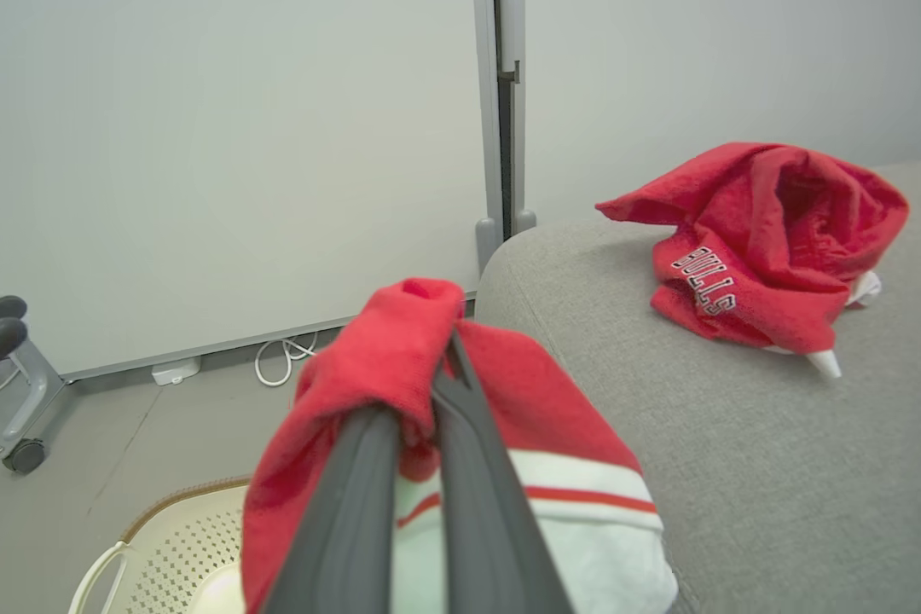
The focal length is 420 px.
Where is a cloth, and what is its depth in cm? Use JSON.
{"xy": [788, 218], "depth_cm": 27.1}
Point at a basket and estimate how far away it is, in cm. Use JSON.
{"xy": [177, 576], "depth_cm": 50.0}
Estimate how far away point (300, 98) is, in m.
0.641
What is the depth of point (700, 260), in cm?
28.5
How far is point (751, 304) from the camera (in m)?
0.250
